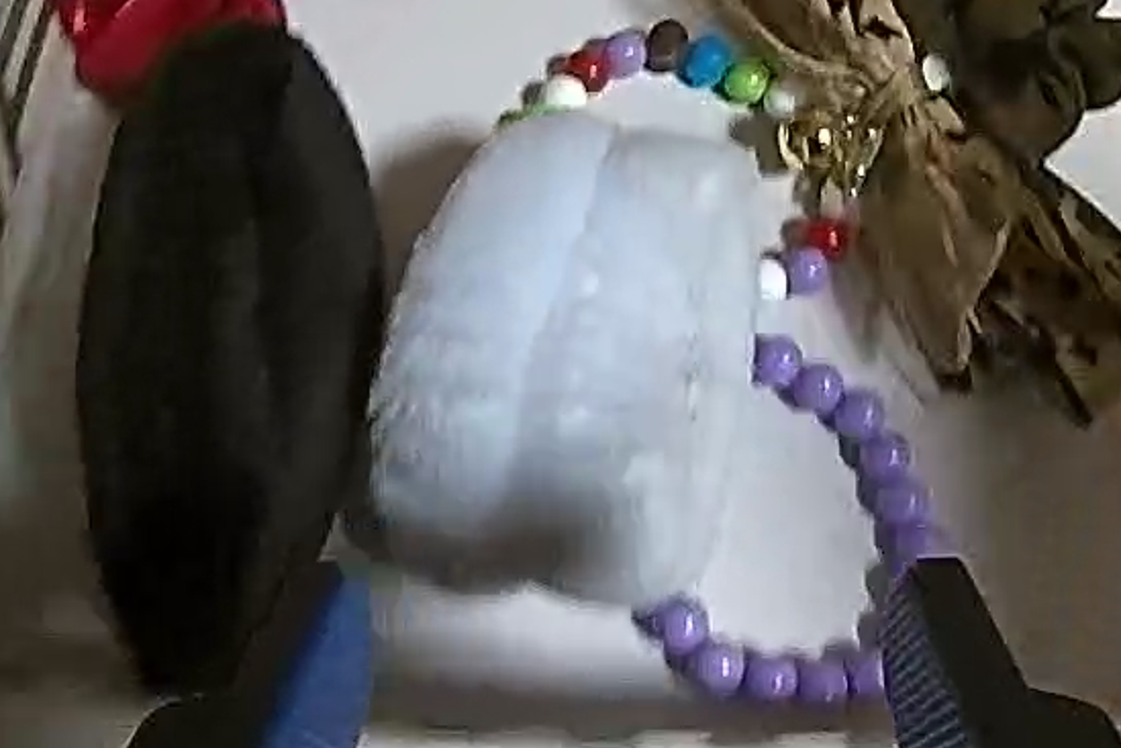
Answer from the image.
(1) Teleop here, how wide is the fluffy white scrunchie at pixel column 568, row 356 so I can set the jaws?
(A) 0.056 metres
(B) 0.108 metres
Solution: (A)
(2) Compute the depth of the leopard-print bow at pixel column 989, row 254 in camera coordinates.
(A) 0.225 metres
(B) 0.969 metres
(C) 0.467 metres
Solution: (A)
